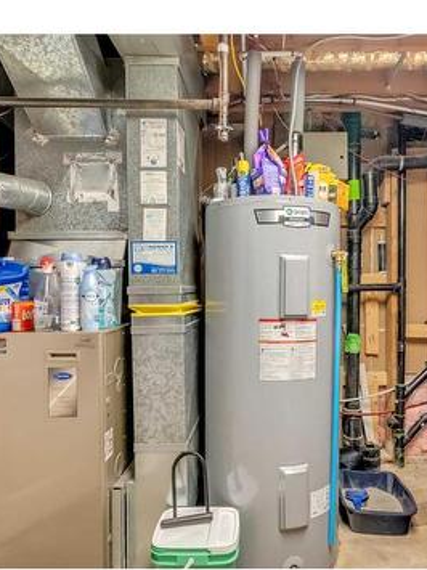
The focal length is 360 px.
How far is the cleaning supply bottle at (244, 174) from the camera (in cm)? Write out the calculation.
Edges: (242, 153), (243, 196)
Physical span ≈ 16.1 cm
Apparent span = sqrt((243 - 242)^2 + (196 - 153)^2) = 43 px
Distance = focal length * physical span / apparent span = 360 * 16.1 / 43 = 134.8 cm
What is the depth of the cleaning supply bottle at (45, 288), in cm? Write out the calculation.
Edges: (41, 257), (48, 330)
Physical span ≈ 27.2 cm
Apparent span = sqrt((48 - 41)^2 + (330 - 257)^2) = 73 px
Distance = focal length * physical span / apparent span = 360 * 27.2 / 73 = 134.1 cm
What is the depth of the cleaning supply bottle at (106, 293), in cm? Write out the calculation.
Edges: (104, 257), (111, 328)
Physical span ≈ 26.9 cm
Apparent span = sqrt((111 - 104)^2 + (328 - 257)^2) = 71 px
Distance = focal length * physical span / apparent span = 360 * 26.9 / 71 = 136.4 cm
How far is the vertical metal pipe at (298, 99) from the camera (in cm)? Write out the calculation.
Edges: (299, 55), (297, 132)
Physical span ≈ 32.3 cm
Apparent span = sqrt((299 - 297)^2 + (132 - 55)^2) = 77 px
Distance = focal length * physical span / apparent span = 360 * 32.3 / 77 = 151.0 cm
